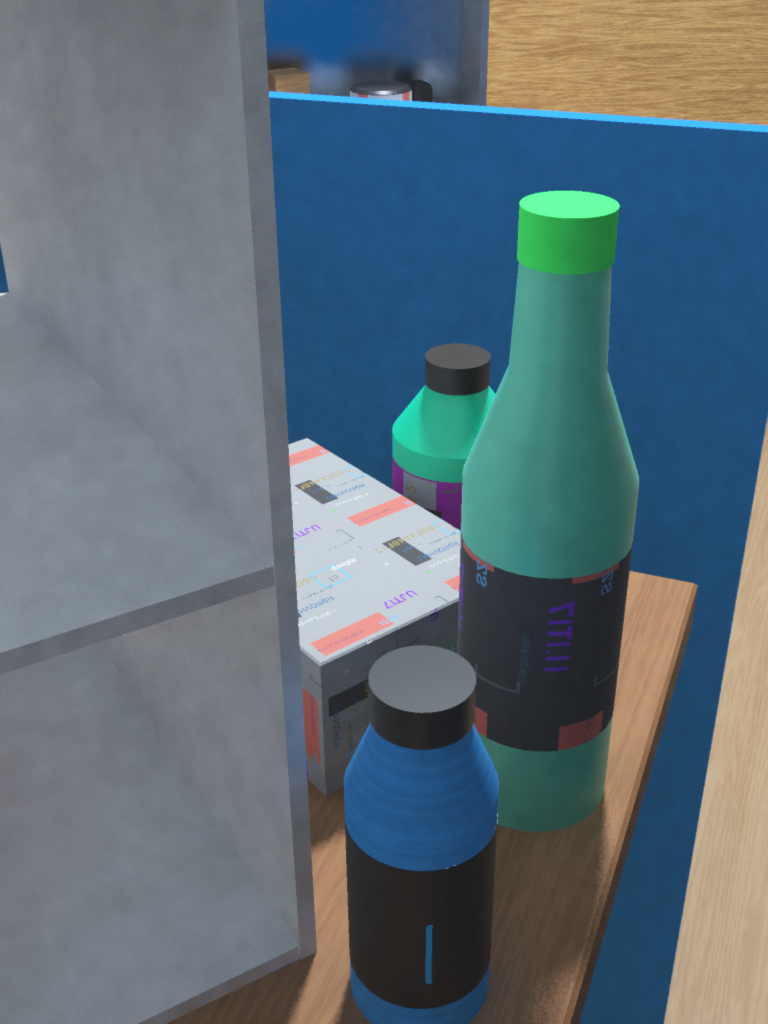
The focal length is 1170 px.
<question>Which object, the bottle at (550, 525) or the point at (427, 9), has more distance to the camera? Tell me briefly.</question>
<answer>Looks like the point at (427, 9).</answer>
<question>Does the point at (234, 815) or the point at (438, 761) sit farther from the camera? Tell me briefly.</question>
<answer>The point at (234, 815).</answer>
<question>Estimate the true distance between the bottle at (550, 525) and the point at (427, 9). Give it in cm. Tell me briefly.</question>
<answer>Close to 145.4 cm.</answer>
